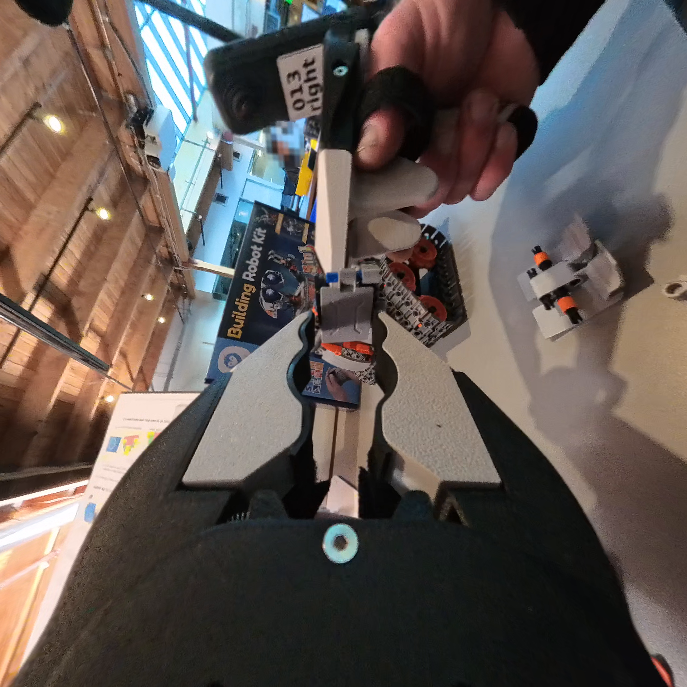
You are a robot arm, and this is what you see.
Of the surface at (142, 101) and the kit box at (260, 290), which is a longer way from the camera?
=> The surface at (142, 101)
How far does the surface at (308, 284) lie from the point of view of this shot?
=> About 47.8 cm
depth of the surface at (60, 159) relative to the surface at (465, 435), how much more
=> About 323.2 cm
Kindly provide the distance between the surface at (308, 284) and the kit box at (260, 290).
=> About 7.9 cm
From where this photo was taken, how far away is the surface at (685, 261)?
=> About 12.9 cm
How far does the surface at (70, 153) lie from the point of view of this shot?
=> About 340.1 cm
distance from camera to the surface at (561, 293)?
=> About 16.8 cm
